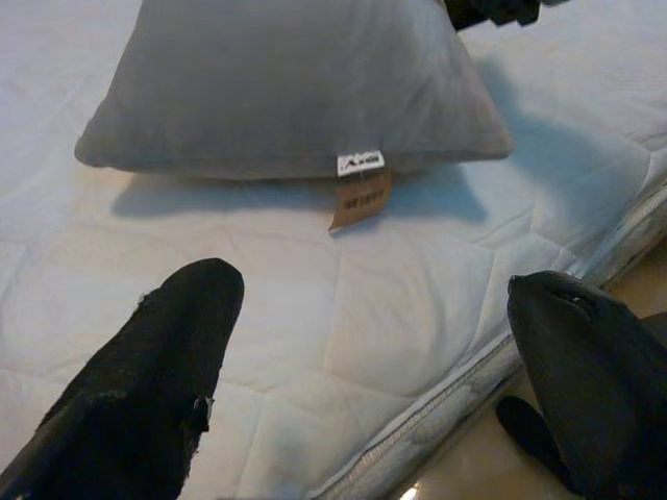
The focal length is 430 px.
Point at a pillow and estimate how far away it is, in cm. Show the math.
Location: (293, 84)
Edge pixels: (108, 90), (486, 90)
Size in pixels = 486 - 108 = 378 px
True size ≈ 22.5 cm
Distance from the camera = focal length × true size / size in pixels = 430 × 22.5 / 378 = 25.6 cm
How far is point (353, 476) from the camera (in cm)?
30.3
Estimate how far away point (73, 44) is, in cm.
46.2
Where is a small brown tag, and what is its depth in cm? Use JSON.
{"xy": [360, 192], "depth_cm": 28.5}
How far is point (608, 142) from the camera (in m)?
0.353
